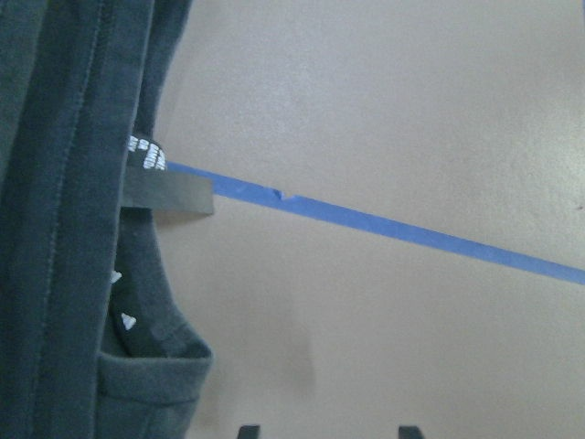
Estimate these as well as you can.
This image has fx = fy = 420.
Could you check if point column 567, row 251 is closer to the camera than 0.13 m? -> nope
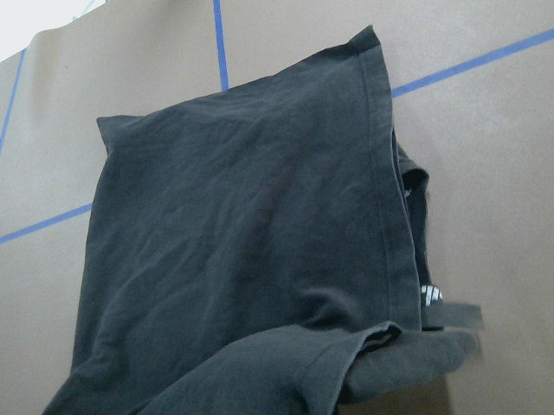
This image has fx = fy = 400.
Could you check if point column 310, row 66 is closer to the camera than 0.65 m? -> yep
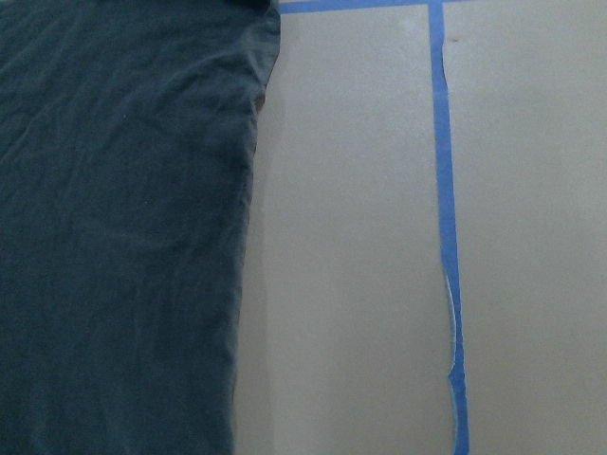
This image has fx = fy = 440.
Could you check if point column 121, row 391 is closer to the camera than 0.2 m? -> nope
